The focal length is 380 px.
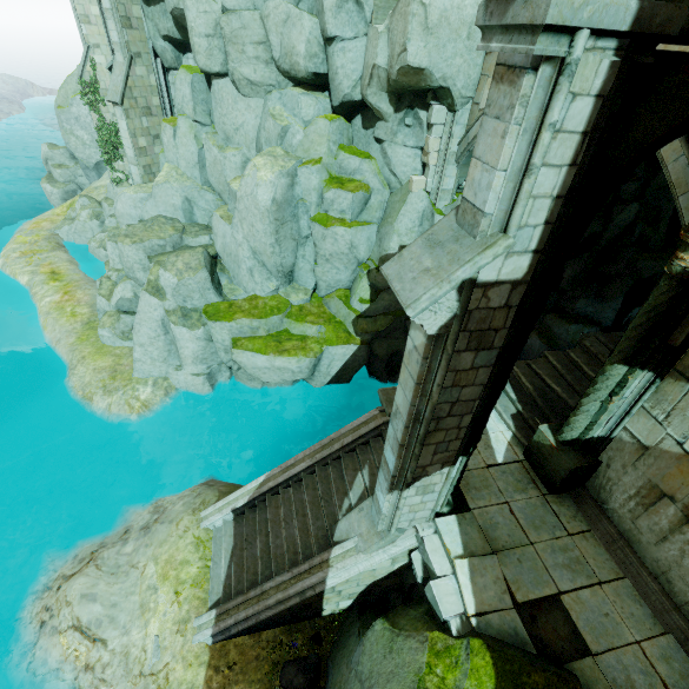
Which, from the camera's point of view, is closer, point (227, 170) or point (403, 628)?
point (403, 628)

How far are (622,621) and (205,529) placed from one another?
9.14 meters

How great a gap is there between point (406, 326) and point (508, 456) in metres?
7.90

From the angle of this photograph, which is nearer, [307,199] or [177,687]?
[177,687]

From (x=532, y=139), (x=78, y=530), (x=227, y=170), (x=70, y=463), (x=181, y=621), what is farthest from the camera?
(x=227, y=170)

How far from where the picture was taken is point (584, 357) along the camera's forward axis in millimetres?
9669

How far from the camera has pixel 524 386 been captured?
956 centimetres

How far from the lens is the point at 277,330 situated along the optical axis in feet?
50.9

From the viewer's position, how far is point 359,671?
259 inches

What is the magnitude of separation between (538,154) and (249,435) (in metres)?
14.1

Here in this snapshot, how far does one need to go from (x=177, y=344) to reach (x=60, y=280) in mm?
11916

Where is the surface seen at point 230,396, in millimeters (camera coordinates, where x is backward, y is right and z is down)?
(-16567, -5040, 2285)

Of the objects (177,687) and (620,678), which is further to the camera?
(177,687)

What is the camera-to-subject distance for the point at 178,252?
15.0m

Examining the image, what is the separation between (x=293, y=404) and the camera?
16.4m

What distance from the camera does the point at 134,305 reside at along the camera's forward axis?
693 inches

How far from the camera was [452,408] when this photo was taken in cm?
500

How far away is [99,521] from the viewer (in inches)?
463

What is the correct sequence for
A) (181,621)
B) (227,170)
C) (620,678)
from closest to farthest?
(620,678), (181,621), (227,170)

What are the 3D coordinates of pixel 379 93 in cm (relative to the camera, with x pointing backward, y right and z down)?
(-1224, 114, -813)

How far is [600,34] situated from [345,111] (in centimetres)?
1369

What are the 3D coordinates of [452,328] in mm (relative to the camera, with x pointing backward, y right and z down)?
(-4052, 1161, -177)

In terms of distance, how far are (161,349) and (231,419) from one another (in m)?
4.05
